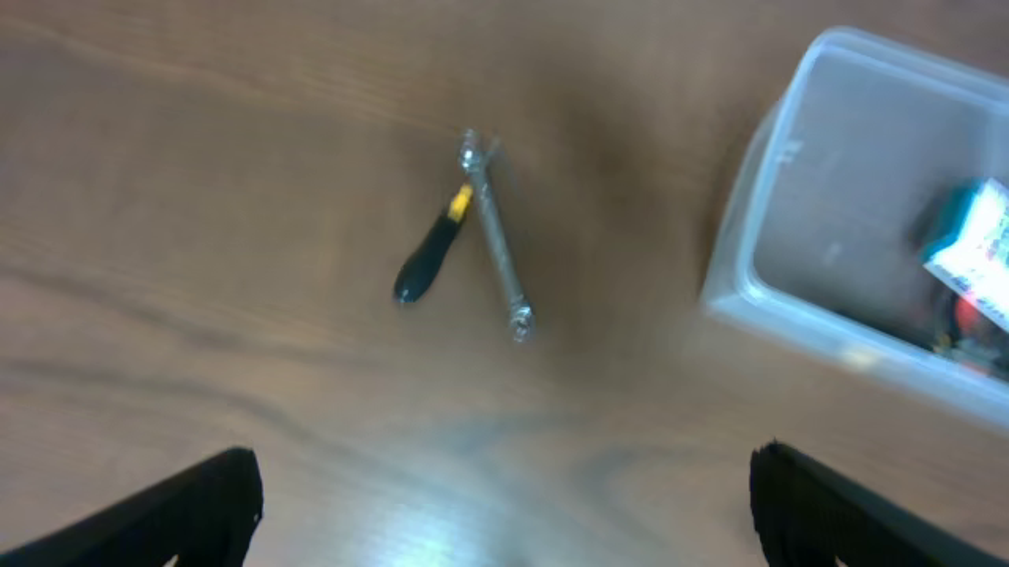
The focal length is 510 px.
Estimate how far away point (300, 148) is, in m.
0.41
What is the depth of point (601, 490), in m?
0.36
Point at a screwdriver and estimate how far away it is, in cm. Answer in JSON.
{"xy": [421, 266], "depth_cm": 37.7}
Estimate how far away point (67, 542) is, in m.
0.06
